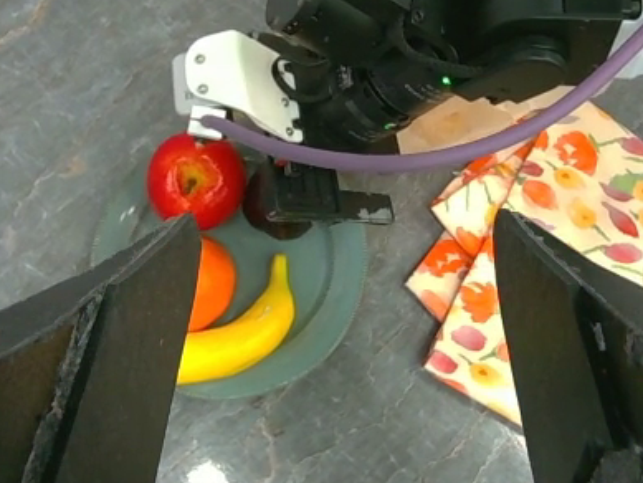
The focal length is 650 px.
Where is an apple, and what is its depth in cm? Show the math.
Pixel: (197, 177)
Edge pixels: (147, 173), (243, 190)
Size in the image = sqrt((243 - 147)^2 + (190 - 173)^2) = 97 px
Physical size: about 7.4 cm
Depth = focal length * physical size / size in the image = 650 * 7.4 / 97 = 49.6 cm
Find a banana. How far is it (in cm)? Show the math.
Pixel: (222, 351)
Edge pixels: (184, 385), (289, 289)
Size in the image = sqrt((289 - 184)^2 + (385 - 289)^2) = 142 px
Physical size: about 10.2 cm
Depth = focal length * physical size / size in the image = 650 * 10.2 / 142 = 46.7 cm
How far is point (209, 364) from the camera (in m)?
0.464
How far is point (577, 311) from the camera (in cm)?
9.4
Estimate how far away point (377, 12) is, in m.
0.312
